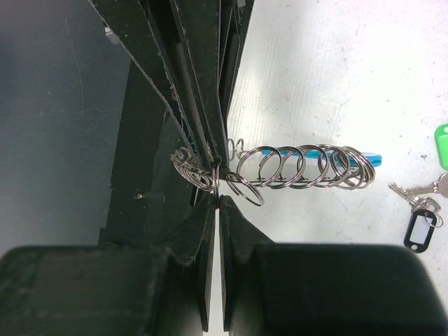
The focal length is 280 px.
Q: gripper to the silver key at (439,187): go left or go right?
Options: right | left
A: right
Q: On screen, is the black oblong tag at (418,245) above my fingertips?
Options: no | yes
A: no
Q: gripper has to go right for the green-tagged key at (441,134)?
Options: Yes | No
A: Yes
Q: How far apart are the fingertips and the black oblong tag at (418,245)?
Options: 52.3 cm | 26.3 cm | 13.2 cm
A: 26.3 cm
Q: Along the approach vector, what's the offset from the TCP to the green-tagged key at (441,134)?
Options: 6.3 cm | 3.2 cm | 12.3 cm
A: 12.3 cm
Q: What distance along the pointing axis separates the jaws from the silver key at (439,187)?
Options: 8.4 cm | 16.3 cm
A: 8.4 cm
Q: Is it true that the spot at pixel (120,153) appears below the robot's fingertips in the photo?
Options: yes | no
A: no
